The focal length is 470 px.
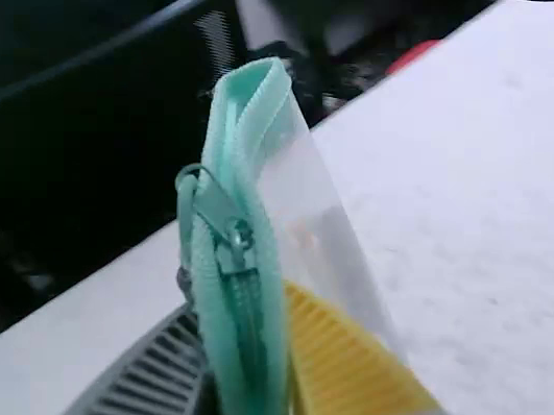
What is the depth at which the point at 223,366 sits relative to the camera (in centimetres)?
9.9

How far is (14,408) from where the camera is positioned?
418mm

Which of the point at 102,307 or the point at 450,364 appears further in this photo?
the point at 102,307

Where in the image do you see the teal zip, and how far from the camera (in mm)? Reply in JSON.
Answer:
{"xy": [244, 291], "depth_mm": 108}

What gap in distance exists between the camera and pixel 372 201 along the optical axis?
0.433m

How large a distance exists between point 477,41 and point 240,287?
598 millimetres

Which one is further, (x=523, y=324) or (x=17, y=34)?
(x=17, y=34)

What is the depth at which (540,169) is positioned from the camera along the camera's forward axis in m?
0.385

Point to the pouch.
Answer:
(308, 208)

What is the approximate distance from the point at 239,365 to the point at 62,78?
2.022 feet

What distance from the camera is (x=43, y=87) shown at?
609 millimetres

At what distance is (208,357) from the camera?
0.100m

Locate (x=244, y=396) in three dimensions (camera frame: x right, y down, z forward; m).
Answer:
(-0.007, 0.040, 0.100)

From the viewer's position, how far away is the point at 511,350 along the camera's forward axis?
0.932 ft

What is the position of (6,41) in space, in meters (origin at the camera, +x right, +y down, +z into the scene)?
(-0.389, -0.239, 0.679)

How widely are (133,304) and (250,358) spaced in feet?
1.265

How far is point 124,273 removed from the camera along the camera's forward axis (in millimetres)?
504

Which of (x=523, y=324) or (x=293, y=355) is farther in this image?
(x=523, y=324)

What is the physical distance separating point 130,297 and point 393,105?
0.361m
